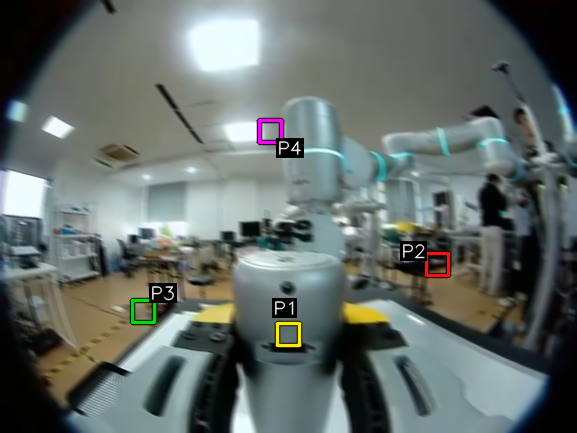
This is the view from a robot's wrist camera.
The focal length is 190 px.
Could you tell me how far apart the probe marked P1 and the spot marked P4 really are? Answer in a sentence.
The actual distance between the probe marked P1 and the spot marked P4 is close to 3.39 meters.
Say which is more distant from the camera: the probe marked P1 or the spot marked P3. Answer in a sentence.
Out of the probe marked P1 and the spot marked P3, the one further from the camera is the spot marked P3.
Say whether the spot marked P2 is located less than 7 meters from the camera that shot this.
Yes.
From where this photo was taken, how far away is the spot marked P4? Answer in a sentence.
The spot marked P4 sits 3.01 meters from the camera.
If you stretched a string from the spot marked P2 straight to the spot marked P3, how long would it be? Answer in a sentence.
distance from the spot marked P2 to the spot marked P3 is roughly 5.39 meters
